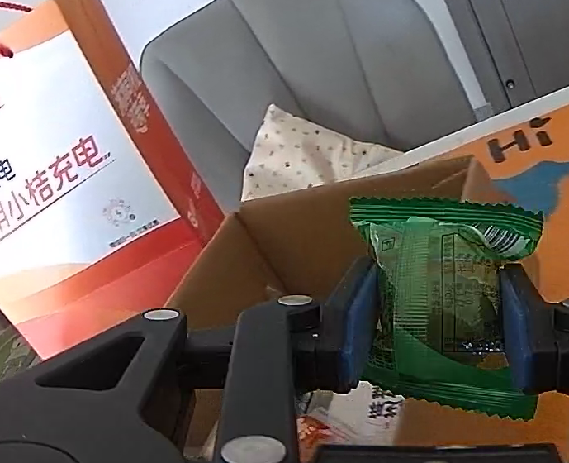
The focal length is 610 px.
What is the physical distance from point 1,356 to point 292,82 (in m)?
2.27

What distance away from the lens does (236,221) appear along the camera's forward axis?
1.196 feet

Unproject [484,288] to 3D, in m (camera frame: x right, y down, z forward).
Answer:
(0.041, 0.013, 0.124)

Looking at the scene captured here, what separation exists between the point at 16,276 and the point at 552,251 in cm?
41.3

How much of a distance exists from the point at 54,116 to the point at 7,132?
0.04m

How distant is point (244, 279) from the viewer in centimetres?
35.9

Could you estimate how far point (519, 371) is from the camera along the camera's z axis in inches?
3.84

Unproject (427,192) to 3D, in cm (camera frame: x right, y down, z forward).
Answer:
(7.0, -1.9, 29.8)

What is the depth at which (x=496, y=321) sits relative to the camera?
122mm

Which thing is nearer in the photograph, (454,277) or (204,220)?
(454,277)

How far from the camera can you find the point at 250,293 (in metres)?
0.36

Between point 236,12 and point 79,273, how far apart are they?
60.8 centimetres

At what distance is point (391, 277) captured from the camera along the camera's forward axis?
13.2cm

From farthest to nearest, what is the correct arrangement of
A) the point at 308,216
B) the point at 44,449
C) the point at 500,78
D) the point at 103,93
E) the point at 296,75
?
the point at 500,78 > the point at 296,75 > the point at 103,93 > the point at 308,216 > the point at 44,449

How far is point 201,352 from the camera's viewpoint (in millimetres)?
99

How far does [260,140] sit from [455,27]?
3.853 ft

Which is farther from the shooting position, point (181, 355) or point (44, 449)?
point (181, 355)

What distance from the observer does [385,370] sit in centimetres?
13.1

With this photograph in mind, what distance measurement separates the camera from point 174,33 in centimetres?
92.6

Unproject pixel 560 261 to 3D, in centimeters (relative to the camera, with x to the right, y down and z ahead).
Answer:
(15.9, 2.1, 33.5)

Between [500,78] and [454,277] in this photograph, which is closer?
[454,277]

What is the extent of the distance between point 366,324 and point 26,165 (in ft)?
1.29

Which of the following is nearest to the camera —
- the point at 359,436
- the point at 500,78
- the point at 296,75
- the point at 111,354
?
the point at 111,354
